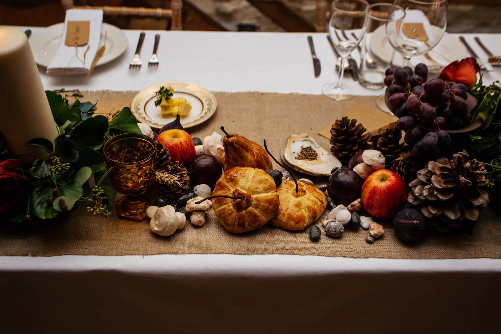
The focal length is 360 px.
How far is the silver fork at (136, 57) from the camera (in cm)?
120.4
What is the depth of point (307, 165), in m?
0.857
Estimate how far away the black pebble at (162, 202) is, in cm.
73.1
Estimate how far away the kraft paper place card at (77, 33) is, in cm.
123.0
